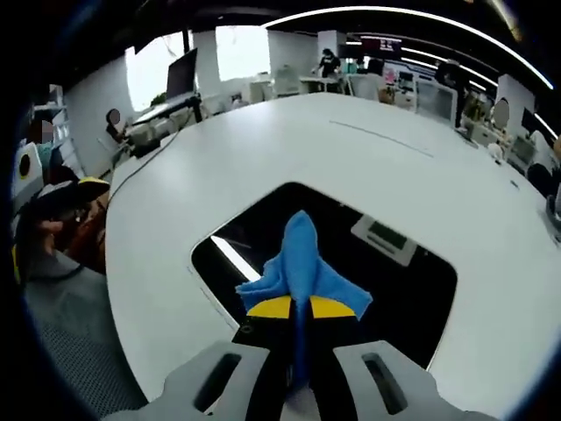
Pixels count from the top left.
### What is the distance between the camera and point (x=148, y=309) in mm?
119 mm

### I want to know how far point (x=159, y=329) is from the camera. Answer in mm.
107 mm

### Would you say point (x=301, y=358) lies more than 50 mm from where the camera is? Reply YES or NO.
YES

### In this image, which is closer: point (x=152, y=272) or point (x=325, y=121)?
Point (x=152, y=272)

